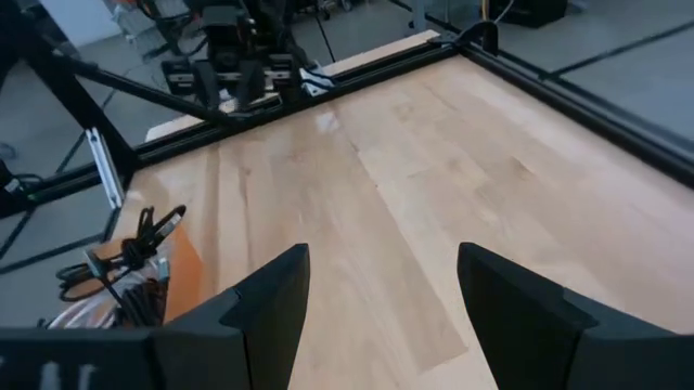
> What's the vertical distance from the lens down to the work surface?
~13in
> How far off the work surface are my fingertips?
~9in
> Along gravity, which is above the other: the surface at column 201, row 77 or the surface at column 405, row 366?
the surface at column 201, row 77
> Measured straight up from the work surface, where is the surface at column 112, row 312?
~2in
